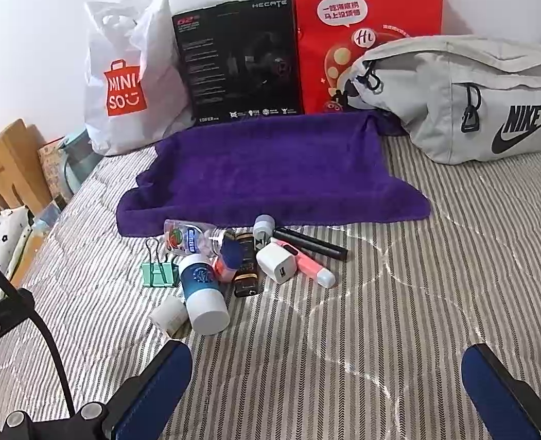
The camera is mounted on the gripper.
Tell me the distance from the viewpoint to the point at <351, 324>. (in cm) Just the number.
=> 25.5
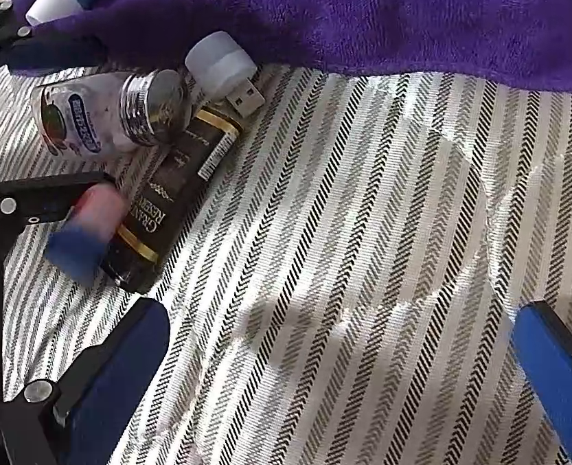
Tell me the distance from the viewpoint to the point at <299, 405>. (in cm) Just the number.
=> 12.3
